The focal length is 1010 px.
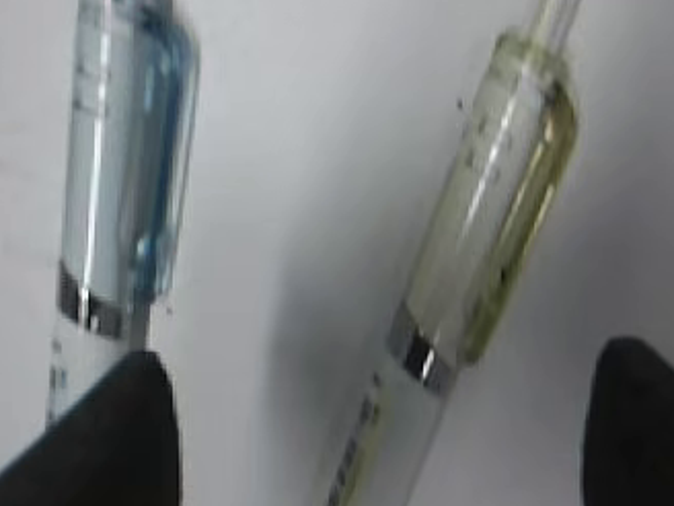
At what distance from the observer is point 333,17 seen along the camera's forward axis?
0.148 meters

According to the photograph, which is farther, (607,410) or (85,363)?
(85,363)

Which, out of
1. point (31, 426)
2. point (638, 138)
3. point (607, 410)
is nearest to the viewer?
point (607, 410)

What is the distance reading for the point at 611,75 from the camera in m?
0.146

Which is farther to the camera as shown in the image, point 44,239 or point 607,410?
point 44,239

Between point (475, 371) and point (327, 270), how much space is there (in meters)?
0.029

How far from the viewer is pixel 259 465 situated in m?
0.167

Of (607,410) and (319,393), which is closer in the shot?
(607,410)

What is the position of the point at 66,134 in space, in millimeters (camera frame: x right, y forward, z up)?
(-41, 157, 18)

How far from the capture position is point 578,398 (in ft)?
0.523

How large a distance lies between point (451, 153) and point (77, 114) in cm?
5.6

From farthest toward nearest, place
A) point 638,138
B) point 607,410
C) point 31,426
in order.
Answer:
point 31,426
point 638,138
point 607,410

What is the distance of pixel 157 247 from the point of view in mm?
158

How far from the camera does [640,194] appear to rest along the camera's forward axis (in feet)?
0.492

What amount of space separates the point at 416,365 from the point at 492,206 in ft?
0.087

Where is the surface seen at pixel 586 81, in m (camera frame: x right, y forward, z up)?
(0.037, 0.147, 0.025)

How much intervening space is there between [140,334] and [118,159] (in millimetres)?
28

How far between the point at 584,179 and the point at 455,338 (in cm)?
3.1

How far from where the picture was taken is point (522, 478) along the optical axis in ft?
0.535

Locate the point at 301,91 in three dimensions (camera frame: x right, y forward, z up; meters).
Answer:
(-0.005, 0.151, 0.024)

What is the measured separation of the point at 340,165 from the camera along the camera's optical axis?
153 mm

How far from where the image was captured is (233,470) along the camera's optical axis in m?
0.167
